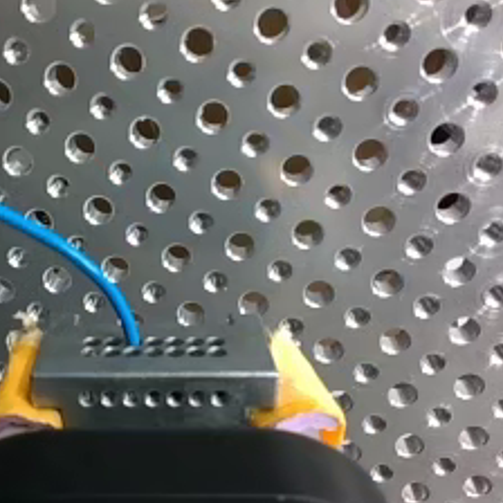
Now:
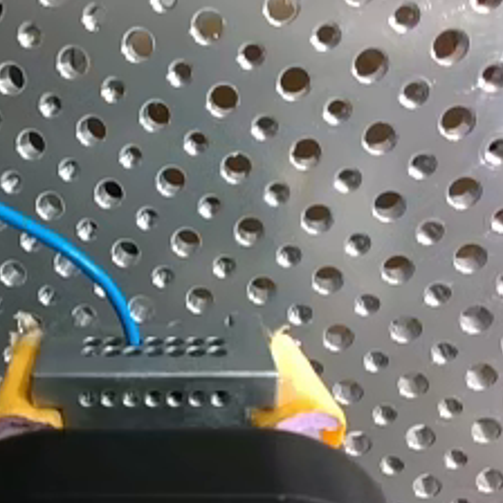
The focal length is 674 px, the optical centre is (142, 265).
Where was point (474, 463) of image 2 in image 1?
[462, 470]
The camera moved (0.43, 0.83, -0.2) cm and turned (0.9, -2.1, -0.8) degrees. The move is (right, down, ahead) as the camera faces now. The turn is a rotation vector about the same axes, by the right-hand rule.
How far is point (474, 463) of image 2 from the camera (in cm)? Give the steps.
Same point in image 1: (462, 470)
Lens distortion: small
With the camera's turn undone = (462, 470) rotated by (-0.9, 2.1, 0.8) degrees = (491, 490)
Shift in y = 490 - 463 = 27 px
Pixels from centre = 490 - 265 = 225 px
Depth = (focal length · move down - pixels from centre · move ahead) / shift = (674 · 0.83 - 225 · (-0.2)) / 27 = (559.42 - (-45)) / 27 = 604.42 / 27 = 22.4 cm
